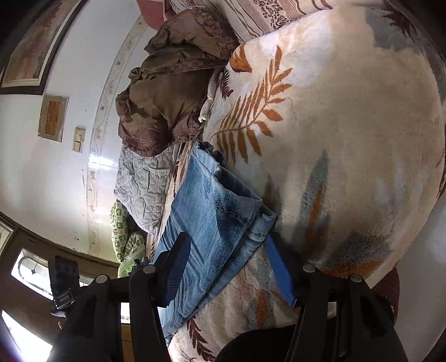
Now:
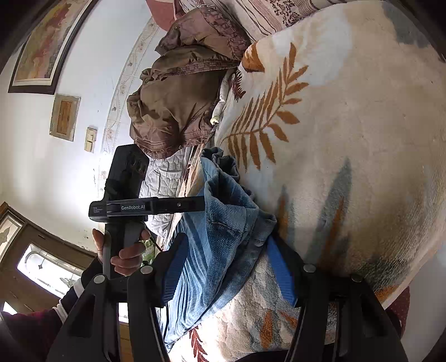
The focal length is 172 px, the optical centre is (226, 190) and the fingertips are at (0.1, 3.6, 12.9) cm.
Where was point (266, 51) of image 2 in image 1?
[253, 53]
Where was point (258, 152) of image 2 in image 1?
[245, 146]
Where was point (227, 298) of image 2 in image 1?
[221, 285]
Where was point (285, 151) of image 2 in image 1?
[270, 145]
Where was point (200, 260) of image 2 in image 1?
[193, 250]
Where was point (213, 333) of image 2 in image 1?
[211, 320]
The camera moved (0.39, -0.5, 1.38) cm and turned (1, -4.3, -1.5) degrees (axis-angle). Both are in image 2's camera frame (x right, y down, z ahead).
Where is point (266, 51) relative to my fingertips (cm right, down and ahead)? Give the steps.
Match in image 1: (253, 53)
Lens distortion: too large to triangulate
Depth by eye ≈ 16.3 cm
Right of the camera ≈ 5.1 cm
Down from the camera ≈ -18.0 cm
Offset = (right, down, depth) − fingertips = (5.1, -18.0, 16.3) − (0.1, 3.6, 12.9) = (5.0, -21.6, 3.4) cm
Between the fingers? no
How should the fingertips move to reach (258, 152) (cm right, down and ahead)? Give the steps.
Match in image 1: (245, 146)
Lens distortion: small
With the camera's turn undone = (245, 146) rotated by (-1, 4.3, 1.5) degrees = (259, 149)
Shift in y = 149 − 152 = -3 px, too small to triangulate
Depth by eye ≈ 15.8 cm
Right of the camera ≈ 3.0 cm
Down from the camera ≈ -3.7 cm
Offset = (right, down, depth) − fingertips = (3.0, -3.7, 15.8) − (0.1, 3.6, 12.9) = (2.9, -7.3, 2.9) cm
Between the fingers? no
